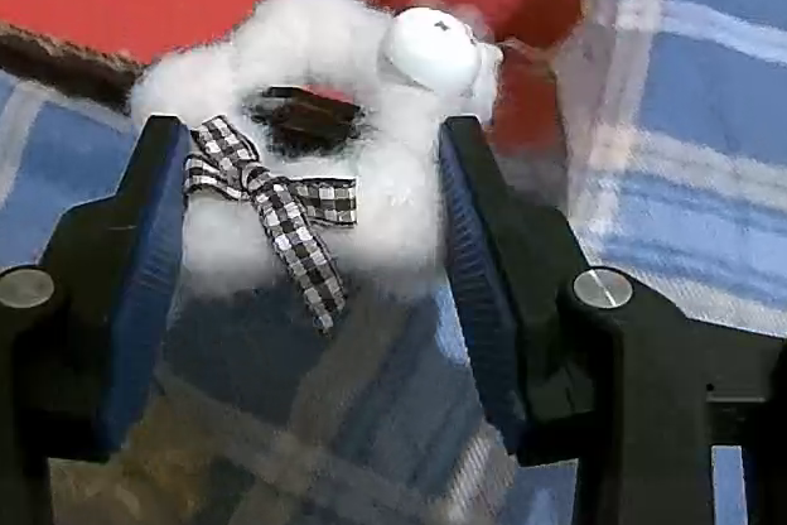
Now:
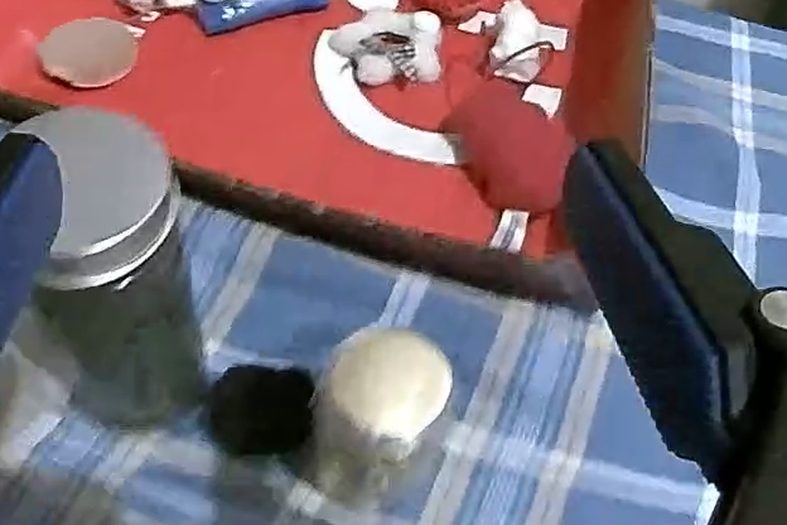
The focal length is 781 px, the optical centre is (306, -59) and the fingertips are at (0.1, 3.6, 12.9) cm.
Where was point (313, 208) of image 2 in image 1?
[49, 44]
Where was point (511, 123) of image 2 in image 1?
out of view
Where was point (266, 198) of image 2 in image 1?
[4, 36]
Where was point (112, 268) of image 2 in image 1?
out of view
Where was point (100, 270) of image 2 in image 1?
out of view
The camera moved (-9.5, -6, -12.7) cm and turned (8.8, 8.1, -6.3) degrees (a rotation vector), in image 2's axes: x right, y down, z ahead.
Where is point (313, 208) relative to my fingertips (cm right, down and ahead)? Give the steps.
Match in image 1: (49, 44)
Lens distortion: small
Without the rotation = (49, 44) rotated by (-8.8, -8.1, 6.3) degrees = (-109, 141)
Disparity in x = -109 - 313 = -422 px
Pixels from centre = -109 - 306 = -415 px
Depth = (focal length · move right - pixels from centre · move ahead) / disparity = (781 · (-9.5) - (-415) · (-12.7)) / (-422) = (-7419.5 - 5270.5) / (-422) = -12690 / (-422) = 30.1 cm
Right of the camera ≈ 0.3 cm
Down from the camera ≈ 10.8 cm
From the fingertips = (right, down, depth) - fingertips = (0.3, 10.8, 30.1) - (0.1, 3.6, 12.9) = (0.2, 7.2, 17.2) cm
Between the fingers? no
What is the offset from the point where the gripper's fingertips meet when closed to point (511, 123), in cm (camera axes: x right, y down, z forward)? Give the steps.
Match in image 1: out of view, so can't triangulate
Estimated depth ≈ 34.4 cm
Right of the camera ≈ 9.5 cm
Down from the camera ≈ 8.4 cm
From the fingertips = (right, down, depth) - fingertips = (9.5, 8.4, 34.4) - (0.1, 3.6, 12.9) = (9.4, 4.8, 21.5) cm
Between the fingers? no
